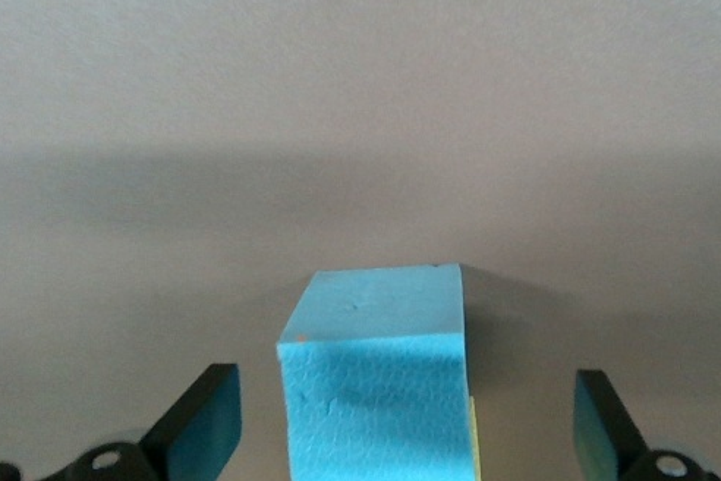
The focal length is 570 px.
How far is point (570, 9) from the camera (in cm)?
20.9
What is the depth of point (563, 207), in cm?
22.4
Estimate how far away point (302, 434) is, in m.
0.179
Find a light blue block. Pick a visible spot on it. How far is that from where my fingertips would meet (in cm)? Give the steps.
Where the fingertips would meet: pixel (408, 397), depth ≈ 16.4 cm
Light blue block: pixel (380, 396), depth ≈ 17.6 cm
Forward = object depth − fingertip depth = 17.6 − 16.4 = 1.2 cm
Right of the fingertips ≈ -1.0 cm
Down from the fingertips ≈ 0.4 cm
Total distance = √(forward² + right² + down²) = √(1.2² + (-1.0)² + 0.4²) = 1.6 cm
